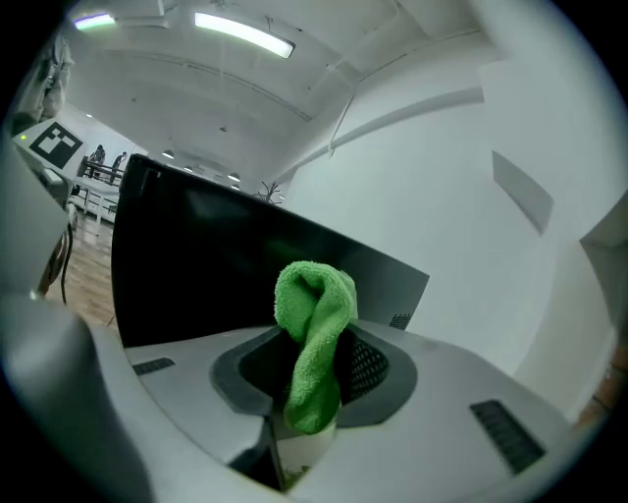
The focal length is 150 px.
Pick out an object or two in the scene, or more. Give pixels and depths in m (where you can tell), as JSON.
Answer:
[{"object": "green cloth", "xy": [314, 329], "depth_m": 0.082}, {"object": "black mini fridge", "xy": [197, 271]}]

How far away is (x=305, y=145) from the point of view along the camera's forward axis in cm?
205.9

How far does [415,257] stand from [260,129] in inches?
165.06

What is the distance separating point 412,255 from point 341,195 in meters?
0.658

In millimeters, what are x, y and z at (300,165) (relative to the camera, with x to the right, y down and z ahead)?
(-230, -1230, 2075)

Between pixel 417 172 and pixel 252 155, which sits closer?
pixel 417 172

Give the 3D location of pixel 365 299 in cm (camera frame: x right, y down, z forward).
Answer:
(5.6, 5.9, 16.0)

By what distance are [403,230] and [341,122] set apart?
1.412 m

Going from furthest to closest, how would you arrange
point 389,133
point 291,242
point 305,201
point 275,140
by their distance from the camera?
point 275,140 > point 305,201 > point 389,133 > point 291,242

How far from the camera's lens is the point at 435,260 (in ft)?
1.388

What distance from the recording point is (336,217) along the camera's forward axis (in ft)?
3.185

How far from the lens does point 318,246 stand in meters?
0.125

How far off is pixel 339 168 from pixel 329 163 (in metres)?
0.252

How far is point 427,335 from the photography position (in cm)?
36.0

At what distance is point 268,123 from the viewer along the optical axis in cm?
275.9

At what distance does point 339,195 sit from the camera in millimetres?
1024

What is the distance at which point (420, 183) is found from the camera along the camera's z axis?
0.536 metres

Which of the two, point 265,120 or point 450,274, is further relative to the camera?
point 265,120
